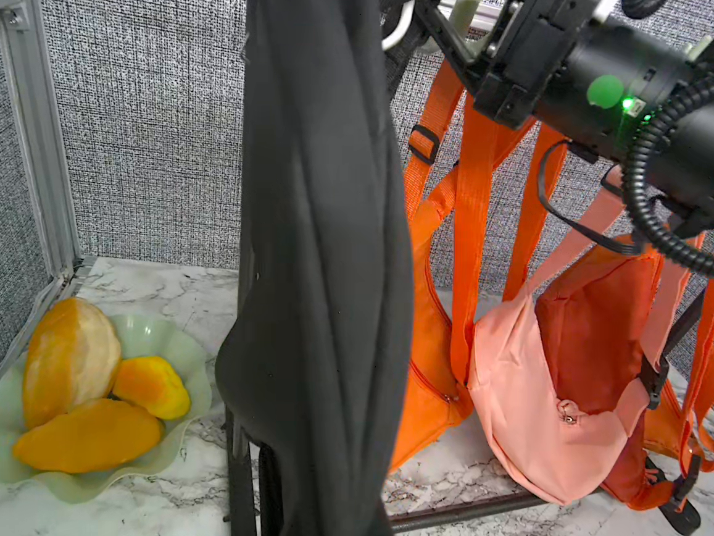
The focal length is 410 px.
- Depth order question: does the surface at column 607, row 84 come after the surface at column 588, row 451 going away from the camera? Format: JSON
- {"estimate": false}
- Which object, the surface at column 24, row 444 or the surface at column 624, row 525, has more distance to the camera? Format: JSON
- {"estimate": "surface at column 624, row 525"}
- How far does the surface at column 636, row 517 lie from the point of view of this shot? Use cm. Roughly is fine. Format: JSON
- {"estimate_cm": 58}
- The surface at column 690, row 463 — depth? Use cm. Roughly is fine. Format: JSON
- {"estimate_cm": 52}
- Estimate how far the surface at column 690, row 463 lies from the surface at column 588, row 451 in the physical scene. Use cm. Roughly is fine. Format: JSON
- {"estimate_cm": 11}
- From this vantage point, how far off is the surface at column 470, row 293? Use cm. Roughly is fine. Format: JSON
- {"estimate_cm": 44}
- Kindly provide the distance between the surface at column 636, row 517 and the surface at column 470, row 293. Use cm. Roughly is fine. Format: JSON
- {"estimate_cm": 39}
